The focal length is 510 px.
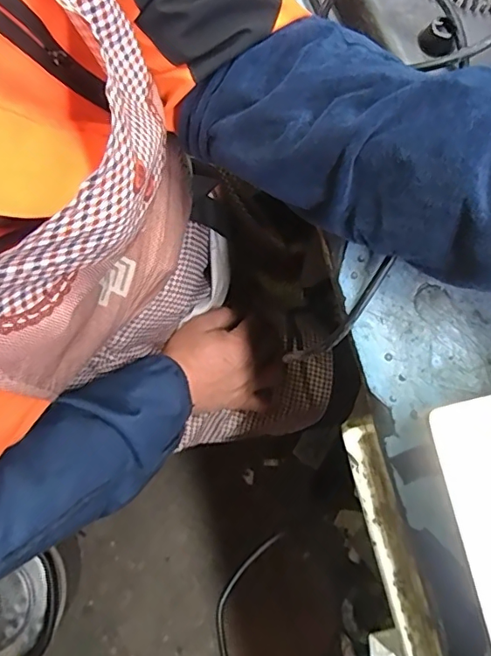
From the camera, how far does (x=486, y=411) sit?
0.289m

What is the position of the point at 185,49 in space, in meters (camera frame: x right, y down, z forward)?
(-0.034, -0.159, 0.261)

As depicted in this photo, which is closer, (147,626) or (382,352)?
(382,352)

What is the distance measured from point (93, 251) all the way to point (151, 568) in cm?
105.7

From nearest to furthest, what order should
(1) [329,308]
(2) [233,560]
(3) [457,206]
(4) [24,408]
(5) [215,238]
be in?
1. (3) [457,206]
2. (4) [24,408]
3. (5) [215,238]
4. (1) [329,308]
5. (2) [233,560]

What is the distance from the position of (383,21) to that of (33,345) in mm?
296

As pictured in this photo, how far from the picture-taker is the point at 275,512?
3.783 ft

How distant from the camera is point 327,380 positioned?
642 millimetres

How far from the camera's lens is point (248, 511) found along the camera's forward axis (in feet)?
3.820

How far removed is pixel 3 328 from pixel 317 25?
23.4 cm

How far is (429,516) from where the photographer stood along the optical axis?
13.49 inches

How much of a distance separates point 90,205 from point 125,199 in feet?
0.072

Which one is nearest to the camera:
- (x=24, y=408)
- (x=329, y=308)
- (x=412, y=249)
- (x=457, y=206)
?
(x=457, y=206)

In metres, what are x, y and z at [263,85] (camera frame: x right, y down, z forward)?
(0.010, -0.143, 0.271)

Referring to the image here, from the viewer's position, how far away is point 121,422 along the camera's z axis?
495mm

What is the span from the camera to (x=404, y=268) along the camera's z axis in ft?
1.125

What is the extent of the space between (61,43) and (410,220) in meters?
0.195

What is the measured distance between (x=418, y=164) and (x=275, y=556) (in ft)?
3.471

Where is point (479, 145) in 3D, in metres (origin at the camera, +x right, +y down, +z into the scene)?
(0.111, -0.087, 0.220)

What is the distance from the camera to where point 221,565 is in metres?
1.159

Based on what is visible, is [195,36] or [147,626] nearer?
[195,36]

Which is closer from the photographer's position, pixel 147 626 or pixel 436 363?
pixel 436 363

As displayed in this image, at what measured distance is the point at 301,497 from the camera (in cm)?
114.3
